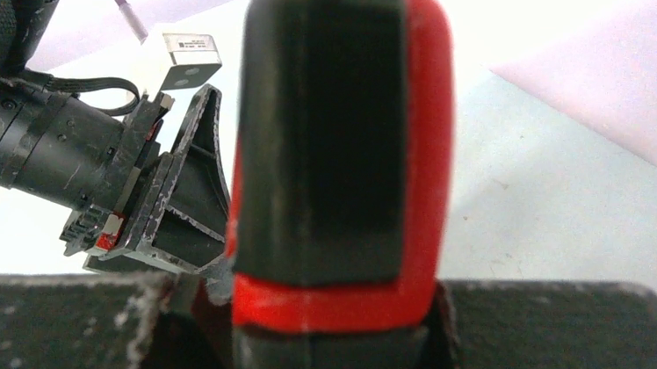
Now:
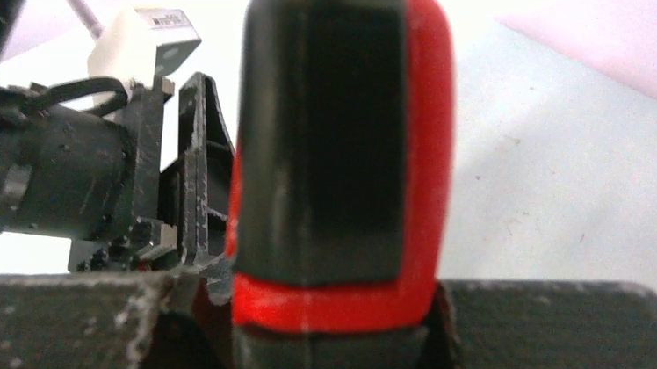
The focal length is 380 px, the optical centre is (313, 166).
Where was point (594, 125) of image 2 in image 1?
[579, 174]
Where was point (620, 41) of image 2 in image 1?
[605, 98]
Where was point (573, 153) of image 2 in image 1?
[558, 200]
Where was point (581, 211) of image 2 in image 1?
[562, 256]
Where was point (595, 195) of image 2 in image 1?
[576, 241]
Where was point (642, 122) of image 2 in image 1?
[625, 175]
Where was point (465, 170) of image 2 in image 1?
[453, 209]
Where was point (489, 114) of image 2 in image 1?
[480, 158]
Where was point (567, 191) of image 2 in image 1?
[550, 236]
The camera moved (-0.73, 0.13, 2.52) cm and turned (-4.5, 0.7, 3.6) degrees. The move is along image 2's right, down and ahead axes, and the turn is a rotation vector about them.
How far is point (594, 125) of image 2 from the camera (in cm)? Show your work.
In image 1: (579, 174)
Lens distortion: small
Corrected for the turn = (579, 174) rotated by (4.5, -0.7, -3.6) degrees = (572, 128)
Shift in x = 572 - 594 = -22 px
Pixels from centre = 572 - 313 = 259 px
Depth = (focal length × move right - pixels from centre × move ahead) / shift = (380 × (-0.73) - 259 × 2.52) / (-22) = (-277.4 - 652.68) / (-22) = -930.08 / (-22) = 42.3 cm
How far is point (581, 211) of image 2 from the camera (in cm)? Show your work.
In image 1: (562, 256)
Lens distortion: small
Corrected for the turn = (562, 256) rotated by (4.5, -0.7, -3.6) degrees = (556, 209)
Shift in x = 556 - 581 = -25 px
Pixels from centre = 556 - 313 = 243 px
Depth = (focal length × move right - pixels from centre × move ahead) / shift = (380 × (-0.73) - 243 × 2.52) / (-25) = (-277.4 - 612.36) / (-25) = -889.76 / (-25) = 35.6 cm
